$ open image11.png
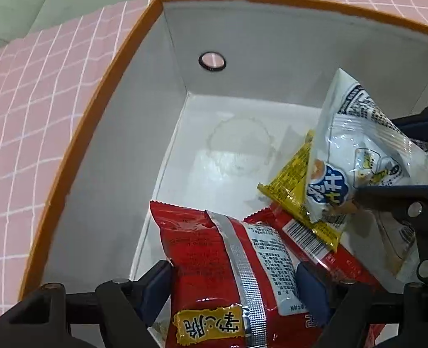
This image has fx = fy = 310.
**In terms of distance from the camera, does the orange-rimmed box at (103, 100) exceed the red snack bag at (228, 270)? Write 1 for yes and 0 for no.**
1

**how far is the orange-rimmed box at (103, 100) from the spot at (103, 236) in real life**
8 centimeters

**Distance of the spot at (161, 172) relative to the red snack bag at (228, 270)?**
14 centimeters

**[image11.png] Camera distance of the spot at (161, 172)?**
25 centimeters

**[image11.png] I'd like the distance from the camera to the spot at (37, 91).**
33 centimeters

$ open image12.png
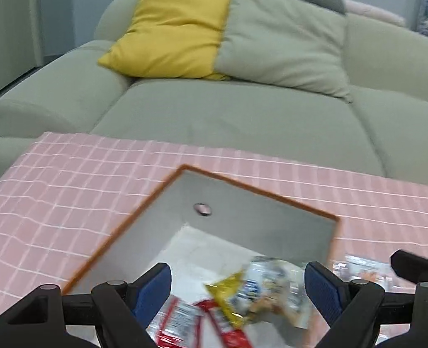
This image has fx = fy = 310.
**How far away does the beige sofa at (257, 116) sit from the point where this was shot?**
76 centimeters

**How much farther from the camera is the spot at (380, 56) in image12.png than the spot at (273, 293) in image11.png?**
95 centimeters

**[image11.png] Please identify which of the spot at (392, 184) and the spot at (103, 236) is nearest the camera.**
the spot at (392, 184)

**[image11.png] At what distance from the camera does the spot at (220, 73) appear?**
26 centimeters

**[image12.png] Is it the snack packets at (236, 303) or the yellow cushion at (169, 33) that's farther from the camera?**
the yellow cushion

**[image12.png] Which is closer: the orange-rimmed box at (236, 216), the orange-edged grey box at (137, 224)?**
the orange-edged grey box

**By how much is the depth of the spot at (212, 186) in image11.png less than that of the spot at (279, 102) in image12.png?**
59 centimeters

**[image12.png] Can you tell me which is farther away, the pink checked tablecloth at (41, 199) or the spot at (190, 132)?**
the spot at (190, 132)

